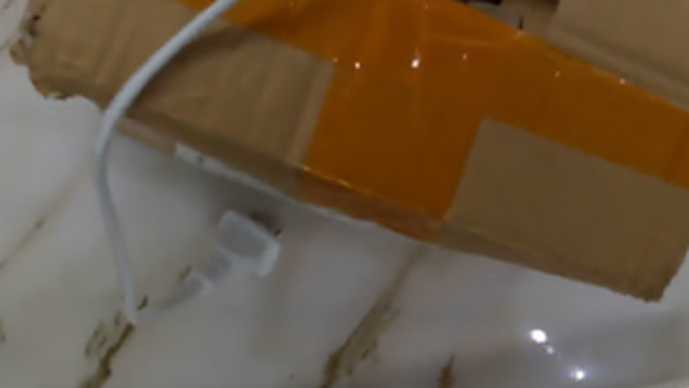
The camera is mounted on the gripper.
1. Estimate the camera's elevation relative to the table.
It's 422 mm up.
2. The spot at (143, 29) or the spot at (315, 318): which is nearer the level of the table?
The spot at (315, 318) is lower.
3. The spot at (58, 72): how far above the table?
Its height is 139 mm.
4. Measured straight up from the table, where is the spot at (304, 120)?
Its height is 139 mm.
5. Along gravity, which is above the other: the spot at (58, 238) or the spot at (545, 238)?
It's the spot at (545, 238).
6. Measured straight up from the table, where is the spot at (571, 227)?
It's 143 mm up.
